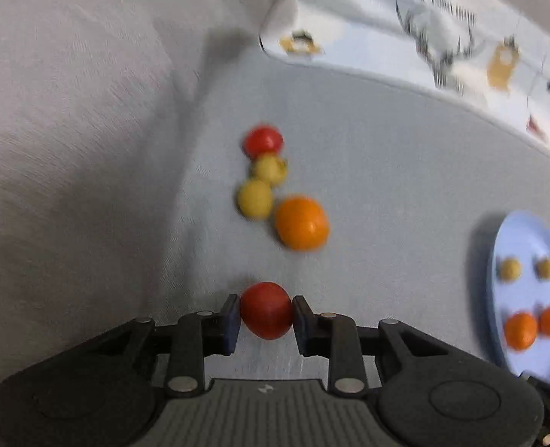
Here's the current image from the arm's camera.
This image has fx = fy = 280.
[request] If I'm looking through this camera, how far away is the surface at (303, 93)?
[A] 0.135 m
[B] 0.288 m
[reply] [B]
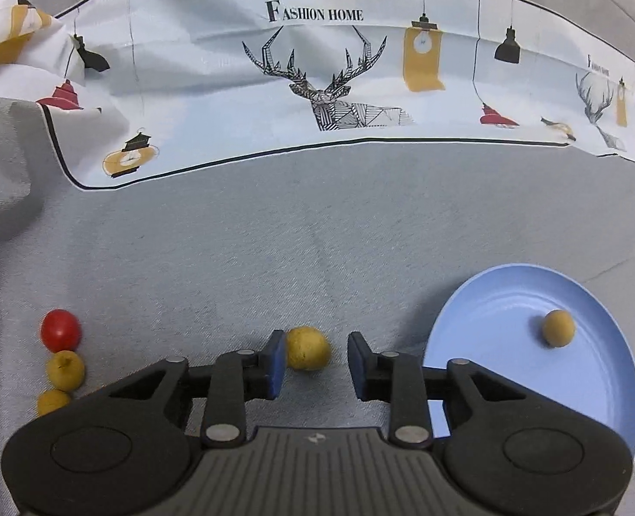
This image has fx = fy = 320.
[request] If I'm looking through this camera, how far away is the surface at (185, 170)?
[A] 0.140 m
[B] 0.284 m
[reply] [B]
